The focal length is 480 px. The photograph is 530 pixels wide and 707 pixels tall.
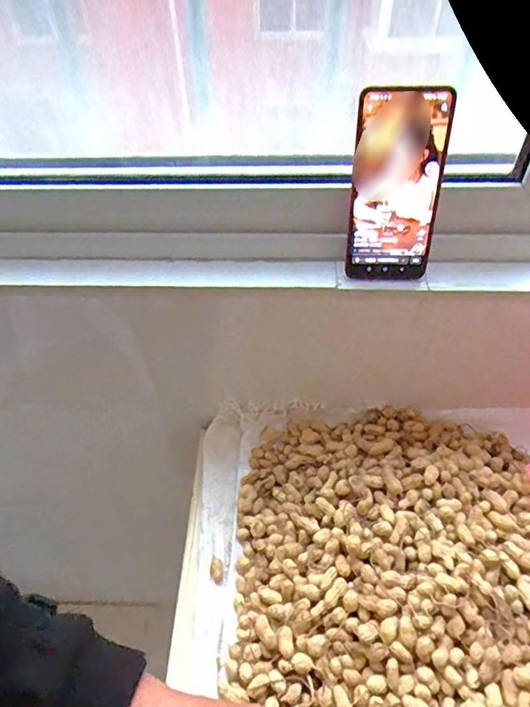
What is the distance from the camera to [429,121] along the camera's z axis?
0.385 m

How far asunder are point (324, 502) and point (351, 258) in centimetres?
25.4

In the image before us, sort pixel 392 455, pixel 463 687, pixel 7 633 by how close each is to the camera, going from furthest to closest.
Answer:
pixel 392 455 > pixel 463 687 > pixel 7 633

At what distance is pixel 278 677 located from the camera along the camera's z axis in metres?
0.427

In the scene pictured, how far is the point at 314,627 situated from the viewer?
437mm

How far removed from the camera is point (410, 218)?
1.414ft

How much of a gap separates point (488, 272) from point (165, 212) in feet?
1.048

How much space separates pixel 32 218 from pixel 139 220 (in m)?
0.118

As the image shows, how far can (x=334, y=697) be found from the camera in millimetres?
403

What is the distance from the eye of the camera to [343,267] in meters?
0.470

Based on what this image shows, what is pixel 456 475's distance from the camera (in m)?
0.511

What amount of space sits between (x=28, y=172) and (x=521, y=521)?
2.018ft

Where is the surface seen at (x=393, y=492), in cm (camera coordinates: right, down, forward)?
(13.5, 14.5, 50.1)

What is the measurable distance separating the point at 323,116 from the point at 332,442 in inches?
14.26

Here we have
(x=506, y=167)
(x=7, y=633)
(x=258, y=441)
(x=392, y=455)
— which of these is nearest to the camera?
(x=7, y=633)

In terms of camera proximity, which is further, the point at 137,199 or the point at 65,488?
the point at 65,488

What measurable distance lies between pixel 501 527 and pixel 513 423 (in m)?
0.155

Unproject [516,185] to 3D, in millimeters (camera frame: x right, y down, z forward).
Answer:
(230, -154, 436)

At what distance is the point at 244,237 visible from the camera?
484 mm

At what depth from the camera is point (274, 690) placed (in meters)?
0.419

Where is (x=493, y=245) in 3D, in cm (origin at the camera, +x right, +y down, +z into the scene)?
(22.0, -10.4, 45.9)

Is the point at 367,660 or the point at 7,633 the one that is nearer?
the point at 7,633

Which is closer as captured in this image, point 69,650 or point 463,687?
point 69,650
